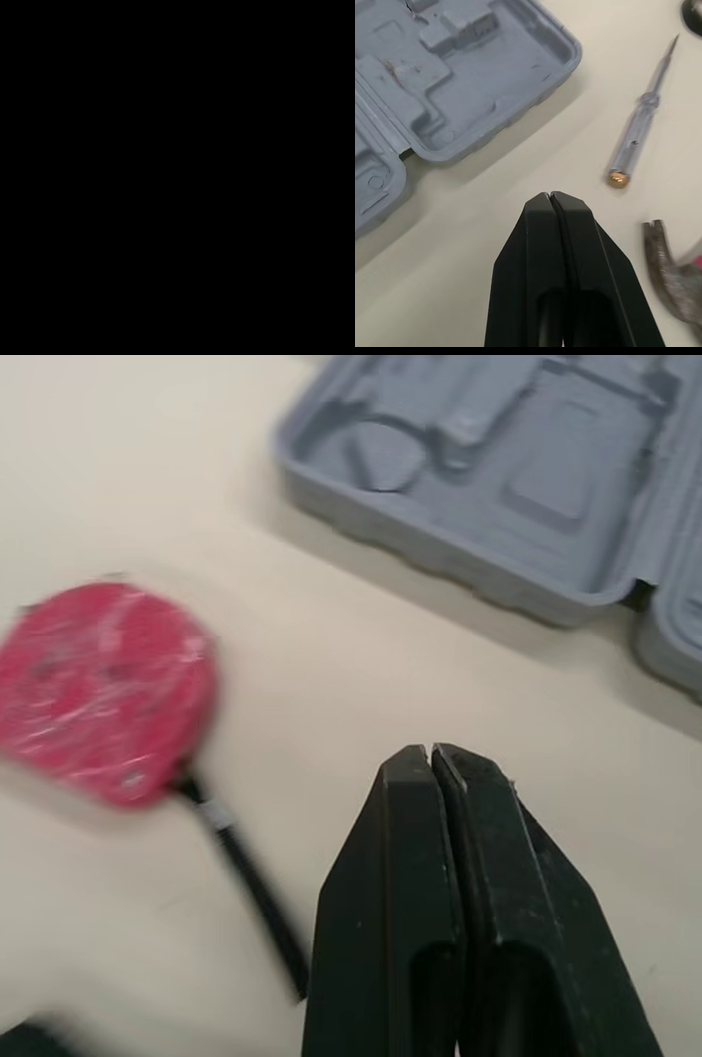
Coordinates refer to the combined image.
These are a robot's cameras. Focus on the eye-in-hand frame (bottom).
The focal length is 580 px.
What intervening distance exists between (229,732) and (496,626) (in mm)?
90

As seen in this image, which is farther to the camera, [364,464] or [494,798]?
[364,464]

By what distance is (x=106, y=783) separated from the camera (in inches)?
5.88

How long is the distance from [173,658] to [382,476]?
0.09 meters

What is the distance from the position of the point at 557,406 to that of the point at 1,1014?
0.26 meters

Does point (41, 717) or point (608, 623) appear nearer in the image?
point (41, 717)

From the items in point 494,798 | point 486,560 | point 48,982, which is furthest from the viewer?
point 486,560

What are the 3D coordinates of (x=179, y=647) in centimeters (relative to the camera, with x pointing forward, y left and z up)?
(16.0, 4.7, 1.6)

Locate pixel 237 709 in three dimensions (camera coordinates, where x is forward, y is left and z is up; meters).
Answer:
(0.173, 0.033, -0.001)

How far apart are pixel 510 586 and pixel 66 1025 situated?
0.17 metres

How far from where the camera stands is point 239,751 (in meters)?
0.17

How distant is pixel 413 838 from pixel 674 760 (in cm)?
13.9

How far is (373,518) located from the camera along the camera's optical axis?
0.585ft

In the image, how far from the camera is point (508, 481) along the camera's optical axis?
19.8cm

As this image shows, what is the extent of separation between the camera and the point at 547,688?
0.18 m

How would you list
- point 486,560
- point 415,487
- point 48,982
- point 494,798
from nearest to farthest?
1. point 494,798
2. point 48,982
3. point 486,560
4. point 415,487

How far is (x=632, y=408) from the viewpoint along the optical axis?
0.702ft

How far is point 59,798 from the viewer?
0.16m

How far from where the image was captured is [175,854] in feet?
0.52

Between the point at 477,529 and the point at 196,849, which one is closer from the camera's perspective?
the point at 196,849

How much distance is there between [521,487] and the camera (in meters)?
0.20

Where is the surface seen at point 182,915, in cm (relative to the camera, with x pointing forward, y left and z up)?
(15.1, 4.4, -5.4)

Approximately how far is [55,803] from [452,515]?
0.15 meters
